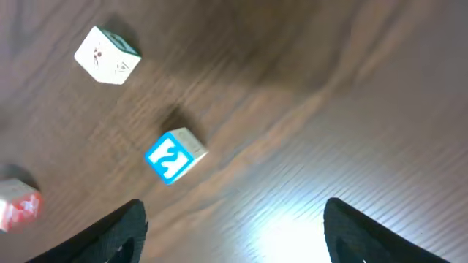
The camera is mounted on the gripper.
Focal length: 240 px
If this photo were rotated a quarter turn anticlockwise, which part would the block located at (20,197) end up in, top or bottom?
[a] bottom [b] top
a
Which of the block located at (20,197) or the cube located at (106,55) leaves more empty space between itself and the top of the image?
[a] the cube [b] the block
b
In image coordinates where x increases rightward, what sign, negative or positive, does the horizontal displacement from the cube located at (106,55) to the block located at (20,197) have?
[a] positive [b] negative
b
